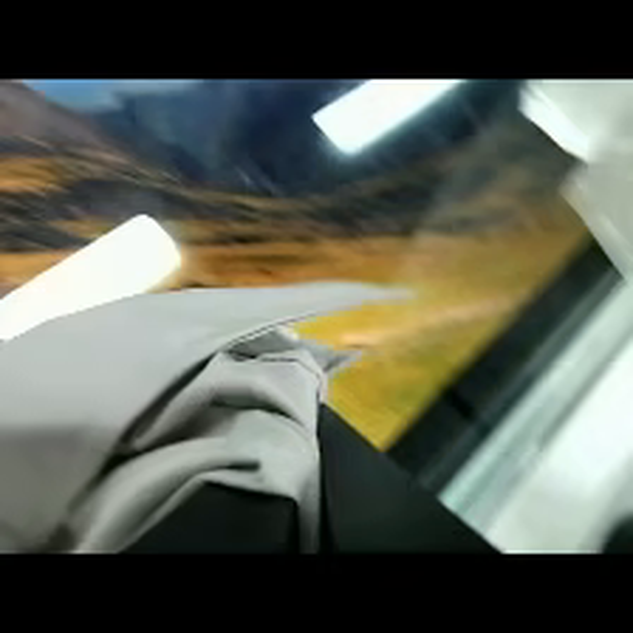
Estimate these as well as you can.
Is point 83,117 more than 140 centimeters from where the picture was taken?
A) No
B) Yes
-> A
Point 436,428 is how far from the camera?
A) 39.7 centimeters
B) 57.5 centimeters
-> B
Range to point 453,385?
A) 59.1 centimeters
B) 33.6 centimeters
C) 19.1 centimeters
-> A
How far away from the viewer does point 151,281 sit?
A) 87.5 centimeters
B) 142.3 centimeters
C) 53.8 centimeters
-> C
